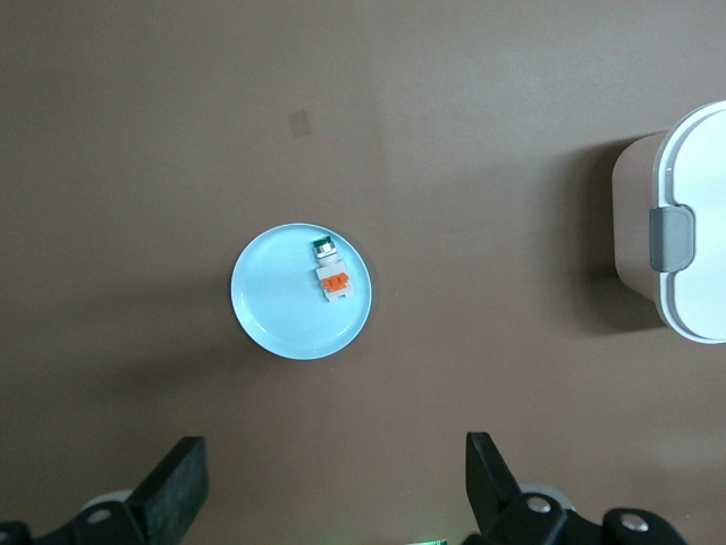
What's the depth of the blue plate at (x=278, y=300) in this frame?
Answer: About 0.590 m.
How far is the white box at (x=680, y=227) from where the picture was taken?
Answer: About 0.417 m from the camera.
the depth at point (x=353, y=165)?
Answer: Around 0.556 m.
Of point (x=499, y=250) and point (x=669, y=276), which is a longer way from the camera?
Answer: Point (x=499, y=250) sits farther back.
